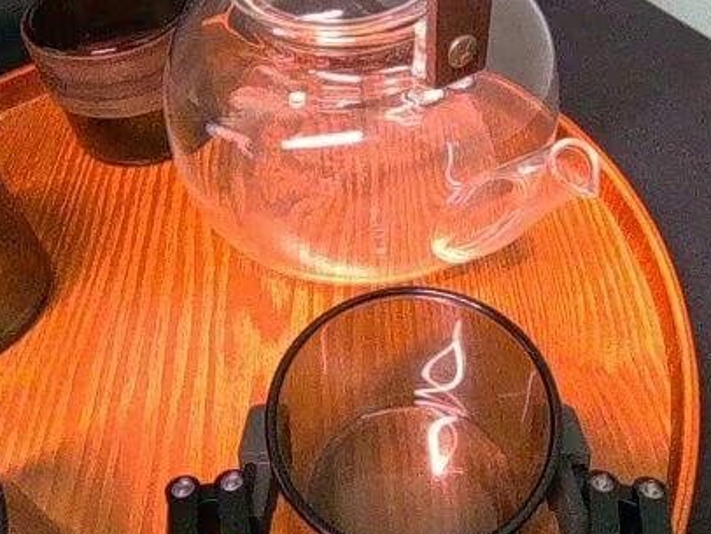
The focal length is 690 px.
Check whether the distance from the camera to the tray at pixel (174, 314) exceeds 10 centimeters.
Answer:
Yep
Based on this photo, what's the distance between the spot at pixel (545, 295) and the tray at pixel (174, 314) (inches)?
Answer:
Around 5.3 inches, point to point.
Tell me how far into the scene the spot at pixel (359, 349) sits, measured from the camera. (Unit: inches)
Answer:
About 7.4 inches from the camera.
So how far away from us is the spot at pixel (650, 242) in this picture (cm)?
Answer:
Somewhere near 24.8 centimeters.
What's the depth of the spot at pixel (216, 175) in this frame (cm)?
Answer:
The depth is 23.1 centimeters.
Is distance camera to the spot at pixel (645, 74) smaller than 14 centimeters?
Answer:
Nope
